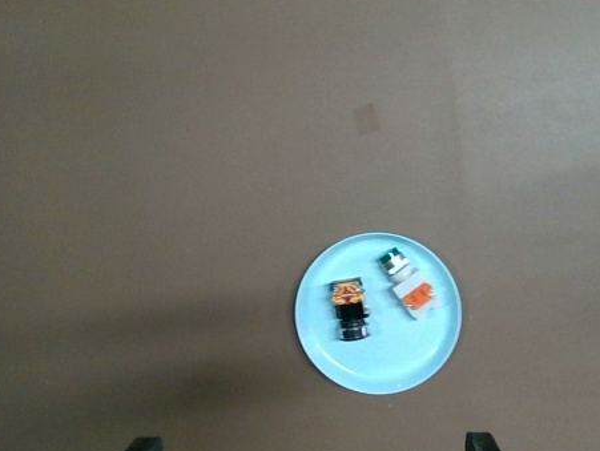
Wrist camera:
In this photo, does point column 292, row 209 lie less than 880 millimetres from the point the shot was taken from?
Yes
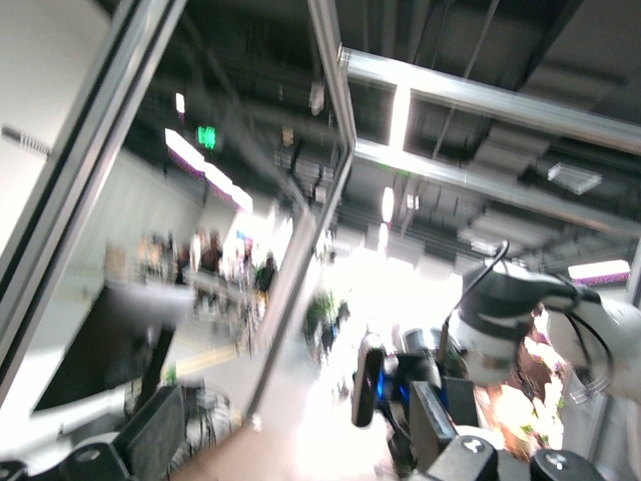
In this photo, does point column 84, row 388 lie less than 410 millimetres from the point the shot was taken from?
No
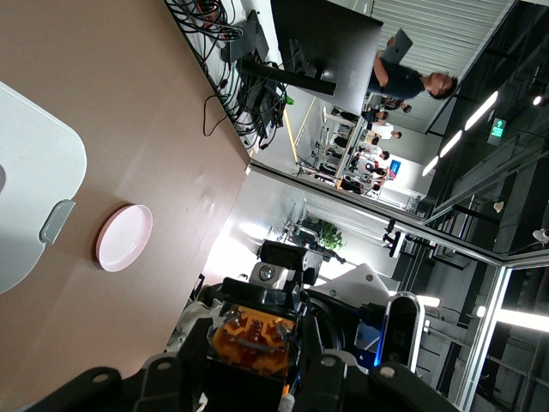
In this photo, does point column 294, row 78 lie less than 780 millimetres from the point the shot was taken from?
No
